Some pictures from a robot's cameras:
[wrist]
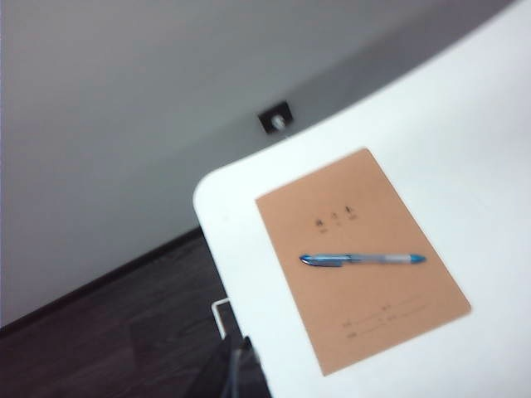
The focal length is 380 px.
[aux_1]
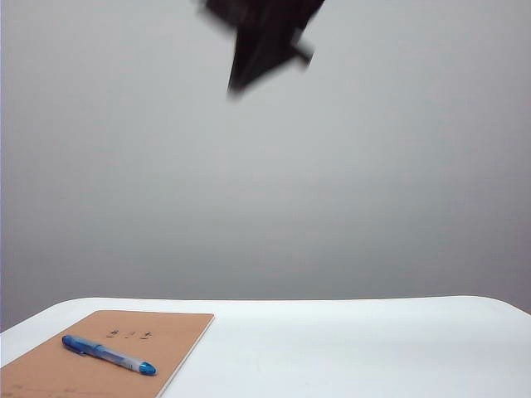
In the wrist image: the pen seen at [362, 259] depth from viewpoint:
46.1 cm
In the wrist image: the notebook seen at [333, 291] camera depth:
45.6 cm
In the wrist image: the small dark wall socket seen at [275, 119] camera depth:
102.1 cm
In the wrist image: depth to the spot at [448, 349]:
39.8 cm
